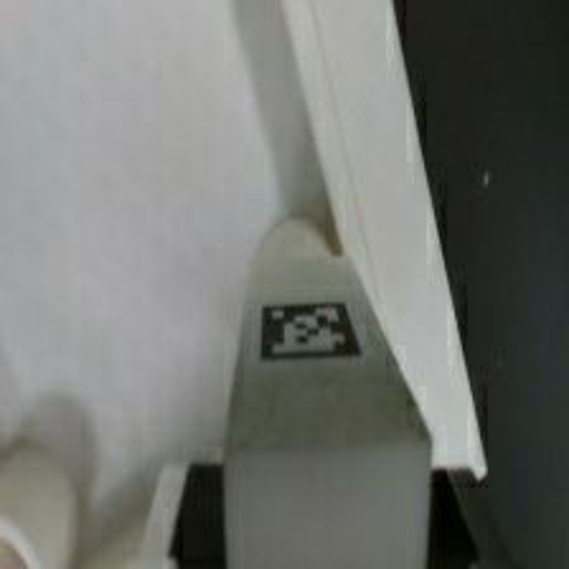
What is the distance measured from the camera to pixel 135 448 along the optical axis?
0.503 ft

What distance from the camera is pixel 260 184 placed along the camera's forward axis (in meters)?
0.14

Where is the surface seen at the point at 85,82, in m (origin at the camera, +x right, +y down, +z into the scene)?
(-0.067, -0.037, 0.133)

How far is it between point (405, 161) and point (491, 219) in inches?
2.15

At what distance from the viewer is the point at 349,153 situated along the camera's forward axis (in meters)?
0.12

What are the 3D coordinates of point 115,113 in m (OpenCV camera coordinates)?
(-0.058, -0.031, 0.135)

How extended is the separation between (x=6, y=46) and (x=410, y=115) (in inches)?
5.08

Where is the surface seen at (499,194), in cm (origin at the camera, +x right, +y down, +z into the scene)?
(7.8, -1.8, 15.0)

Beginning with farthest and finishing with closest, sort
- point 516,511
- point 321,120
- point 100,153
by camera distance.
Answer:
1. point 516,511
2. point 100,153
3. point 321,120

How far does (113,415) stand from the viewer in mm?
151

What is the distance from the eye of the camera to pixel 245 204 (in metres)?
0.14

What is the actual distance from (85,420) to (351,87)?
11.8cm

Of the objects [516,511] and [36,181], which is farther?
[516,511]

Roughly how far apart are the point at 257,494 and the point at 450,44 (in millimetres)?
120

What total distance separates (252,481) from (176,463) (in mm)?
106

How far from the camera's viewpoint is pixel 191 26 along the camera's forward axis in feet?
0.43

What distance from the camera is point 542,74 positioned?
0.14 meters

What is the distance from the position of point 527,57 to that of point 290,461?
0.435 feet

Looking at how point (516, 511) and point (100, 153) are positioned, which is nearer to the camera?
point (100, 153)

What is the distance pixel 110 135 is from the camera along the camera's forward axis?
136mm

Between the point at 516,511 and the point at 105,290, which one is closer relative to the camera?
the point at 105,290

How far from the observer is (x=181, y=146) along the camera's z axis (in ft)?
0.45

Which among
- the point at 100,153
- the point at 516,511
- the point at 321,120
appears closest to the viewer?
the point at 321,120
